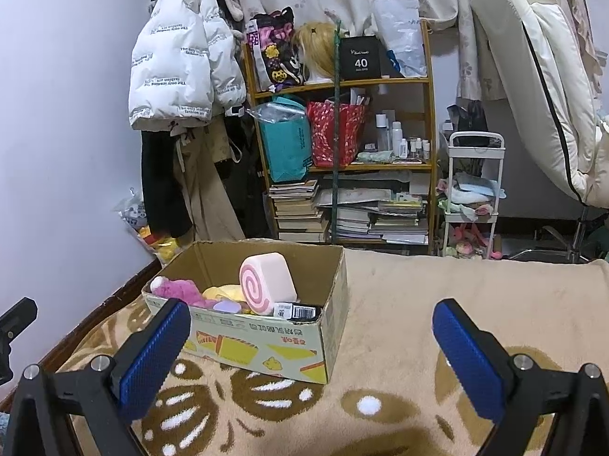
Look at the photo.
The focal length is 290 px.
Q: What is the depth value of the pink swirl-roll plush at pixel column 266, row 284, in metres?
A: The depth is 0.352 m.
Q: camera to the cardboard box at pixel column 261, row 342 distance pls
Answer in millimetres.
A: Close to 287 mm.
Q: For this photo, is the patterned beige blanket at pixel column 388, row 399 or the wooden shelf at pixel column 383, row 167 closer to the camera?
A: Looks like the patterned beige blanket.
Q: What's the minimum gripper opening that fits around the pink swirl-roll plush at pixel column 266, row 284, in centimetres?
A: Probably around 6.8 cm.
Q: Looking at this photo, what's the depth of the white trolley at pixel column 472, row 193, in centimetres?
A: Close to 88.2 cm.
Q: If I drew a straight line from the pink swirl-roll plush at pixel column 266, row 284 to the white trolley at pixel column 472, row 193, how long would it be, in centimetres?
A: ~82.4 cm
